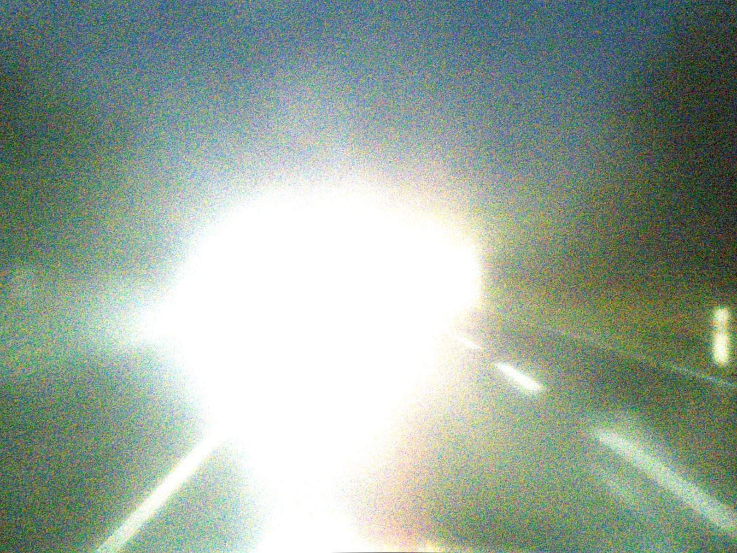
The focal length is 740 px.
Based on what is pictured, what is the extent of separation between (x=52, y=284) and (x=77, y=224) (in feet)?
20.0

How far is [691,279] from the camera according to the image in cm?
2699

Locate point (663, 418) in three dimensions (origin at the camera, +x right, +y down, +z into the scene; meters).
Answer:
(3.17, 1.46, 7.93)

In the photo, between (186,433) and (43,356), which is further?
(43,356)

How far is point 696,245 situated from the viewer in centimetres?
2745

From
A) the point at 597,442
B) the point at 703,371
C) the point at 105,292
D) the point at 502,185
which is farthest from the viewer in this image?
the point at 502,185

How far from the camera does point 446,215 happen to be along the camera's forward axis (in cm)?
5715

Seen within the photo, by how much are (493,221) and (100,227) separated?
29712 mm

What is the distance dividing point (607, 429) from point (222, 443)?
380 centimetres

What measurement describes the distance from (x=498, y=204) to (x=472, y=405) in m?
49.1

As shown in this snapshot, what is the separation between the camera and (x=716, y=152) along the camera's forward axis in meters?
23.1

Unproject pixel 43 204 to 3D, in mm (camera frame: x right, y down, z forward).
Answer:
(-15137, -3179, 35054)

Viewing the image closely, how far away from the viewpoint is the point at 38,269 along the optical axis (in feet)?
108

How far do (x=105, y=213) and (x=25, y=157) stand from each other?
9.80 metres

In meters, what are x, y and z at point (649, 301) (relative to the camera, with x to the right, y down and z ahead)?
(10.24, 0.87, 26.82)

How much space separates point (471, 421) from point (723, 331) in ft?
48.8

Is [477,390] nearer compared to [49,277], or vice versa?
[477,390]

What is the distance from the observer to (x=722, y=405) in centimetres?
864

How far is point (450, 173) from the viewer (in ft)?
186

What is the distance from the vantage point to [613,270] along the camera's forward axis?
3273 cm

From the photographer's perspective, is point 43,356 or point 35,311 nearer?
point 43,356

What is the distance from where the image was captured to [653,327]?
23096mm

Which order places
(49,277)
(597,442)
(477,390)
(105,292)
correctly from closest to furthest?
(597,442)
(477,390)
(49,277)
(105,292)
